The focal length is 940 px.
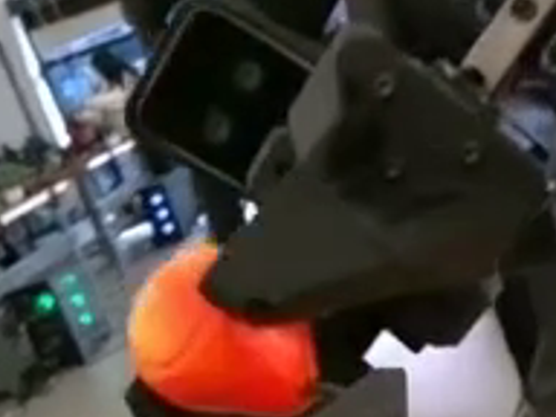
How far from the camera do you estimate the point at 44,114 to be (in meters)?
5.72

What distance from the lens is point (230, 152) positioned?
275 millimetres

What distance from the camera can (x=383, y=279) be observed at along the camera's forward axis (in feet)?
0.61

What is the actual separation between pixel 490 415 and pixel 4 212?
335.3 centimetres

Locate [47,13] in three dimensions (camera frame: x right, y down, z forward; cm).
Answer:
(-129.8, -113.3, 582.7)

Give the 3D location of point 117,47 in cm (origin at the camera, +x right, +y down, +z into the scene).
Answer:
(-91.0, -94.3, 582.9)

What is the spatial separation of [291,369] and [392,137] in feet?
0.20

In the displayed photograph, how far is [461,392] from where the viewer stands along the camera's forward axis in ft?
9.98

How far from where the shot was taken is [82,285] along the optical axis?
537.7 centimetres

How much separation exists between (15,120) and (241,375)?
5.73 m

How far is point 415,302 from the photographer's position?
0.24 m

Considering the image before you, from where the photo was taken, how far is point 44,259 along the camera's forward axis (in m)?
5.47

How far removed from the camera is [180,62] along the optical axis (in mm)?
267

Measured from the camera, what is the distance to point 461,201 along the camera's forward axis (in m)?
0.20

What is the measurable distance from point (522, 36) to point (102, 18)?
5821mm

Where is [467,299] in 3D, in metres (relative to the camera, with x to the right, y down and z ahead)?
(0.049, 0.024, 0.238)
